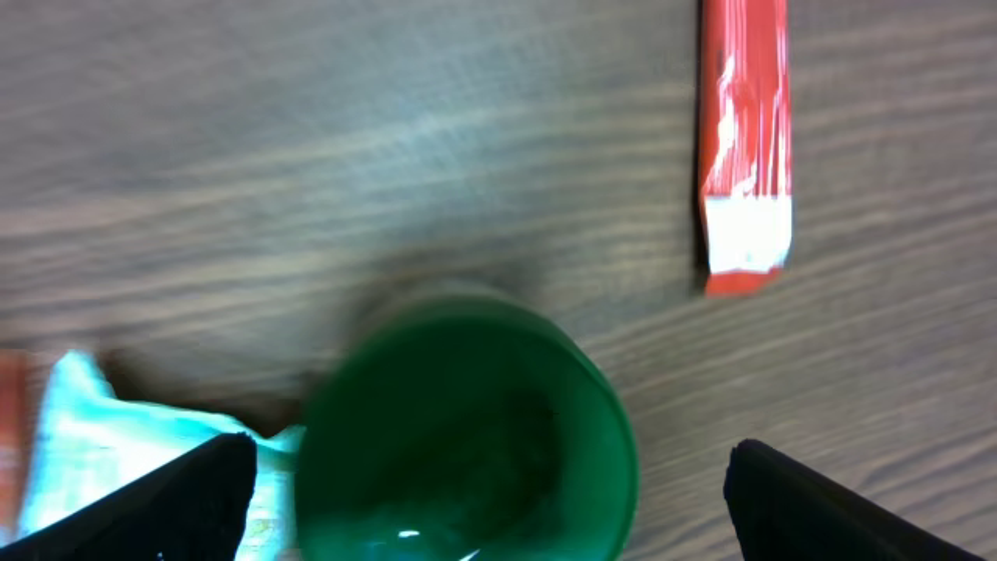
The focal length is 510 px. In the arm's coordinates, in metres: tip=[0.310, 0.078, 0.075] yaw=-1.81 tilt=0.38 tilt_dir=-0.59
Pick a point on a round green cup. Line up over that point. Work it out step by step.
Round green cup: pixel (469, 452)
Going straight down, the gripper lands at: (493, 463)
Offset right in the image ~ -0.004 m
Offset up in the image ~ 0.005 m
Image right, in the arm's axes = (cos(yaw), sin(yaw)) = (cos(-1.81), sin(-1.81)) = (-0.237, -0.972)
Image up, in the arm's axes = (-sin(yaw), cos(yaw)) = (0.972, -0.237)
Move = offset right * image right + offset up * image up = -0.004 * (-0.237, -0.972) + 0.005 * (0.972, -0.237) = (0.006, 0.003) m
Target = tip + move = (0.310, 0.078) + (0.006, 0.003) = (0.316, 0.081) m
Distance to move = sqrt(0.006**2 + 0.003**2) = 0.007 m
Lined up already (within 0.02 m)? 0.007 < 0.02, so yes
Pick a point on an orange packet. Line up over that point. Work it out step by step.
Orange packet: pixel (745, 150)
Going straight down, the gripper lands at: (493, 463)
Offset right in the image ~ 0.092 m
Offset up in the image ~ 0.073 m
Image right, in the arm's axes = (cos(yaw), sin(yaw)) = (cos(-1.81), sin(-1.81)) = (-0.237, -0.972)
Image up, in the arm's axes = (-sin(yaw), cos(yaw)) = (0.972, -0.237)
Move = offset right * image right + offset up * image up = 0.092 * (-0.237, -0.972) + 0.073 * (0.972, -0.237) = (0.049, -0.107) m
Target = tip + move = (0.310, 0.078) + (0.049, -0.107) = (0.359, -0.029) m
Distance to move = sqrt(0.049**2 + (-0.107)**2) = 0.118 m
Lined up already (within 0.02 m)? 0.118 >= 0.02, so no
